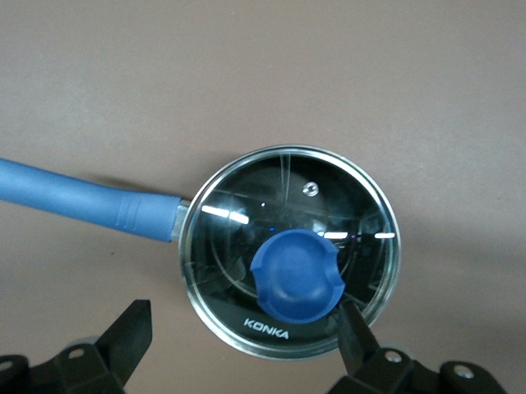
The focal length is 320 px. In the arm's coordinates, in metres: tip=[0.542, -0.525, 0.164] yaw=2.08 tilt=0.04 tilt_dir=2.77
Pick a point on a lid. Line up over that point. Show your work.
Lid: pixel (276, 190)
Going straight down, the gripper lands at: (249, 268)
Offset right in the picture ~ 0.024 m
Offset up in the picture ~ 0.063 m
Picture right, in the arm's axes = (cos(yaw), sin(yaw)) = (cos(2.08), sin(2.08)) = (-0.487, 0.873)
Picture up, in the arm's axes = (-sin(yaw), cos(yaw)) = (-0.873, -0.487)
Move = offset right * picture right + offset up * picture up = 0.024 * (-0.487, 0.873) + 0.063 * (-0.873, -0.487) = (-0.067, -0.010) m
Goal = tip + move = (0.542, -0.525) + (-0.067, -0.010) = (0.475, -0.535) m
Length of the move = sqrt((-0.067)**2 + (-0.010)**2) = 0.068 m
Lined up to begin with (within 0.02 m)? 0.068 >= 0.02, so no
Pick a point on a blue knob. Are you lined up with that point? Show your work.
Blue knob: pixel (300, 286)
Going straight down, the gripper lands at: (249, 268)
Offset right in the picture ~ 0.034 m
Offset up in the picture ~ 0.004 m
Picture right, in the arm's axes = (cos(yaw), sin(yaw)) = (cos(2.08), sin(2.08)) = (-0.487, 0.873)
Picture up, in the arm's axes = (-sin(yaw), cos(yaw)) = (-0.873, -0.487)
Move = offset right * picture right + offset up * picture up = 0.034 * (-0.487, 0.873) + 0.004 * (-0.873, -0.487) = (-0.020, 0.028) m
Goal = tip + move = (0.542, -0.525) + (-0.020, 0.028) = (0.522, -0.497) m
Length of the move = sqrt((-0.020)**2 + 0.028**2) = 0.034 m
Lined up (within 0.02 m)? 0.034 >= 0.02, so no
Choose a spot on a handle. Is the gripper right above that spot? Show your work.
Handle: pixel (141, 213)
Going straight down, the gripper lands at: (249, 268)
Offset right in the picture ~ -0.081 m
Offset up in the picture ~ 0.049 m
Picture right, in the arm's axes = (cos(yaw), sin(yaw)) = (cos(2.08), sin(2.08)) = (-0.487, 0.873)
Picture up, in the arm's axes = (-sin(yaw), cos(yaw)) = (-0.873, -0.487)
Move = offset right * picture right + offset up * picture up = -0.081 * (-0.487, 0.873) + 0.049 * (-0.873, -0.487) = (-0.003, -0.095) m
Goal = tip + move = (0.542, -0.525) + (-0.003, -0.095) = (0.539, -0.620) m
Length of the move = sqrt((-0.003)**2 + (-0.095)**2) = 0.095 m
Lined up (within 0.02 m)? 0.095 >= 0.02, so no
